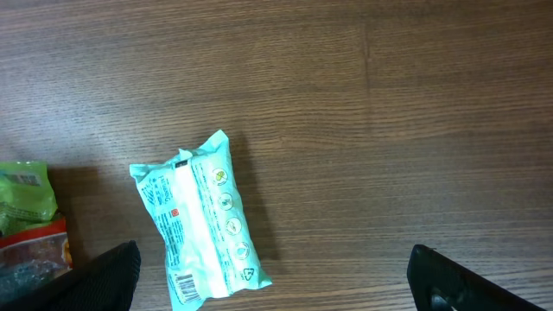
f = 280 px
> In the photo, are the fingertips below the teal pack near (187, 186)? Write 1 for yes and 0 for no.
1.
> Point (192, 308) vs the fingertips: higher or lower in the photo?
Lower.
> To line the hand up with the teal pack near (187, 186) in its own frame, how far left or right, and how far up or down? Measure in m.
Left 0.065 metres and down 0.036 metres.
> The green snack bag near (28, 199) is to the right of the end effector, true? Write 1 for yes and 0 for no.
0
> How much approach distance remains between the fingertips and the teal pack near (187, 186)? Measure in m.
0.107 metres.
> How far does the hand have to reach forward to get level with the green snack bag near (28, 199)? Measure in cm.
11.4 centimetres.
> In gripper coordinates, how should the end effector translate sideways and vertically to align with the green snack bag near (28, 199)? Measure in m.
Left 0.197 metres and down 0.053 metres.
